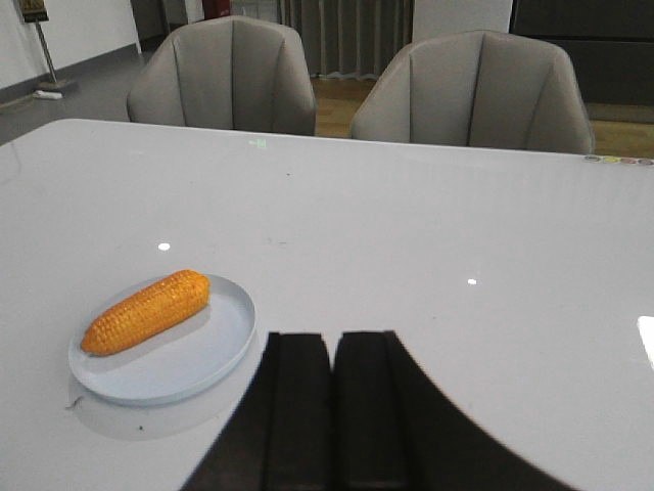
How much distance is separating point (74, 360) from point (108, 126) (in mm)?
750

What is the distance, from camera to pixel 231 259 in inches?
25.79

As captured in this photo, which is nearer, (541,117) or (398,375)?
(398,375)

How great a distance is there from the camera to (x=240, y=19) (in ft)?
4.24

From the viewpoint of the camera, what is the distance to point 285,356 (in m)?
0.10

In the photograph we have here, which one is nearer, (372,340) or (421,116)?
(372,340)

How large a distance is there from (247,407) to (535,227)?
2.246 ft

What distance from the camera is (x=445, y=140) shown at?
1100 mm

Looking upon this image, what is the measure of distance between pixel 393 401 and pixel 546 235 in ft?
2.15

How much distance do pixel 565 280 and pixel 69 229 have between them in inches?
26.24

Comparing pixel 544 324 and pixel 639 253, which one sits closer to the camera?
pixel 544 324

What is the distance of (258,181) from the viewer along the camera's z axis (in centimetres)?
84.9

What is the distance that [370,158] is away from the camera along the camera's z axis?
918 mm

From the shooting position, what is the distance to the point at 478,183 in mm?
819

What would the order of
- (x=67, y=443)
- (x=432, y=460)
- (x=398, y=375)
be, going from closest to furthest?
(x=432, y=460) → (x=398, y=375) → (x=67, y=443)

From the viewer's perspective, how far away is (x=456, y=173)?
33.66 inches

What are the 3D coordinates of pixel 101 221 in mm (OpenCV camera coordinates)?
(-329, -18, 749)

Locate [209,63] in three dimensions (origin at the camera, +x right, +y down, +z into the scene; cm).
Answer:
(-29.2, -43.5, 129.8)

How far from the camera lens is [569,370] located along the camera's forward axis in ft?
1.56

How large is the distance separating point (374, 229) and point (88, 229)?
1.349 ft

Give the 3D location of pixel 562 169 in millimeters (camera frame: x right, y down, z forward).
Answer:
(403, -108, 855)

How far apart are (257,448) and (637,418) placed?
0.46 m

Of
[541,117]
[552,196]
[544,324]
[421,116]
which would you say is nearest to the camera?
[544,324]
